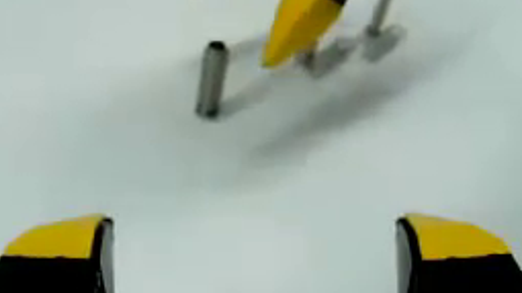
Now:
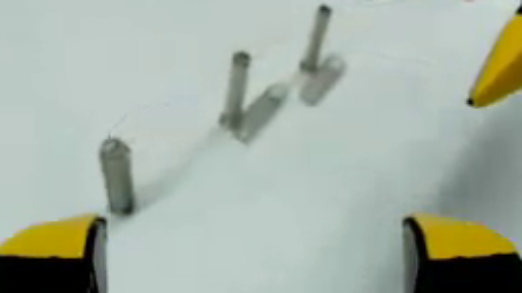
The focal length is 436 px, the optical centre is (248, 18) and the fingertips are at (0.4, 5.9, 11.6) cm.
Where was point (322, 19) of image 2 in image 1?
out of view
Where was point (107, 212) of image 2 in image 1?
[193, 114]
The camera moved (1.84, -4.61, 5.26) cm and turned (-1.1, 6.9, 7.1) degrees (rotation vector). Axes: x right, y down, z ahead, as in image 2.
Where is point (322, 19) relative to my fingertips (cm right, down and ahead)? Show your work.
Same point in image 1: out of view, so can't triangulate
Depth: about 31.5 cm
Right of the camera = (x - centre x) * depth / focal length = (322 - 248) * 31.5 / 436 = 5.3 cm
Down from the camera = (y - centre y) * depth / focal length = (19 - 18) * 31.5 / 436 = 0.1 cm
Offset = (right, down, depth) - fingertips = (5.3, 0.1, 31.5) - (0.4, 5.9, 11.6) = (4.9, -5.8, 19.9) cm
If I closed now, would that point be between the fingertips? no
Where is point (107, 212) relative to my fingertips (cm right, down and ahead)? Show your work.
Same point in image 1: (193, 114)
Lens distortion: too large to triangulate
Depth: about 21.8 cm
Right of the camera: about -7.9 cm
Down from the camera: about 10.9 cm
Offset = (right, down, depth) - fingertips = (-7.9, 10.9, 21.8) - (0.4, 5.9, 11.6) = (-8.3, 5.0, 10.2) cm
If I closed now, would that point be between the fingertips? no
